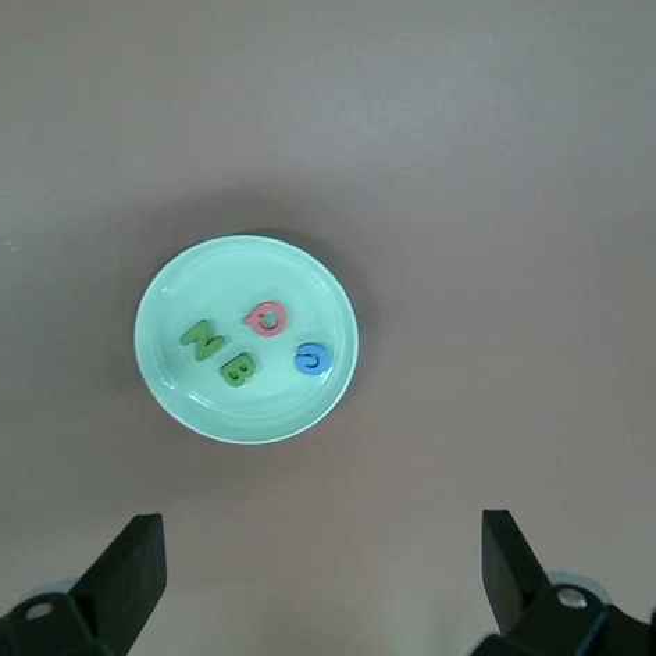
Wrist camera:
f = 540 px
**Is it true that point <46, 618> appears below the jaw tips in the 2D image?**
Yes.

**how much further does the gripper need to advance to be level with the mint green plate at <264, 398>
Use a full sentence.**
Projected onto the approach axis, the distance from the fingertips to the mint green plate at <264, 398> comes to 0.357 metres.

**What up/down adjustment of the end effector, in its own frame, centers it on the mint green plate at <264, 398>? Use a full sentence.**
The up/down offset of the mint green plate at <264, 398> from the tool axis, in the gripper frame, is 0.053 metres down.

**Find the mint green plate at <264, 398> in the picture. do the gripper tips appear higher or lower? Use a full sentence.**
The gripper tips are lower in the picture.

